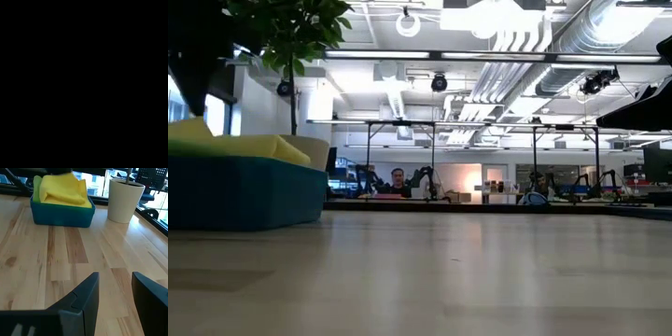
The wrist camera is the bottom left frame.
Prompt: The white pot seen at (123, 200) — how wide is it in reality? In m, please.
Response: Approximately 0.104 m.

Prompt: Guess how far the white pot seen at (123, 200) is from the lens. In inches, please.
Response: Approximately 20.6 in.

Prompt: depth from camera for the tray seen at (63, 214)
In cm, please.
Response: Approximately 43.2 cm.

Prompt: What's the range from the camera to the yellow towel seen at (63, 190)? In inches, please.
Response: Approximately 16.9 in.

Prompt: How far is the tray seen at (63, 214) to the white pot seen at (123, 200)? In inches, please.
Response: Approximately 8.5 in.

